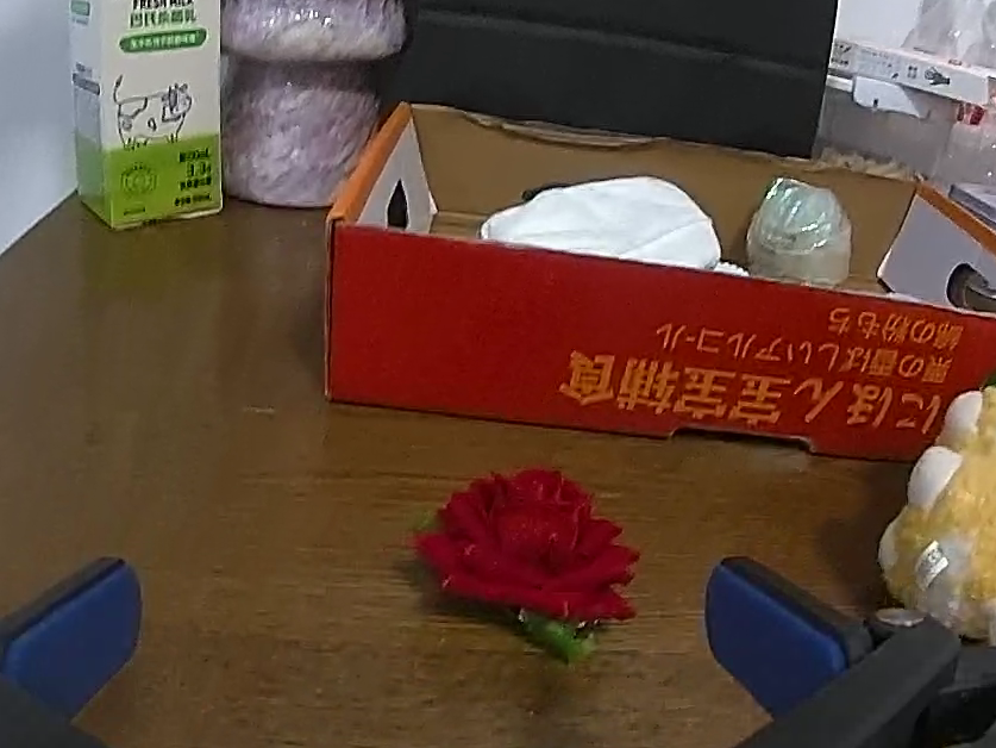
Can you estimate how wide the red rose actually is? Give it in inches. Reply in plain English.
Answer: Approximately 2.0 inches.
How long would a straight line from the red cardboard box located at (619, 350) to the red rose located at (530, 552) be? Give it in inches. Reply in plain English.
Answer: Looks like 4.4 inches.
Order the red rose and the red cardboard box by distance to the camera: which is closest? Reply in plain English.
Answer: The red rose, I think.
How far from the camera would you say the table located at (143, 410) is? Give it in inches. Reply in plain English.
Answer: I'd say 12.6 inches.
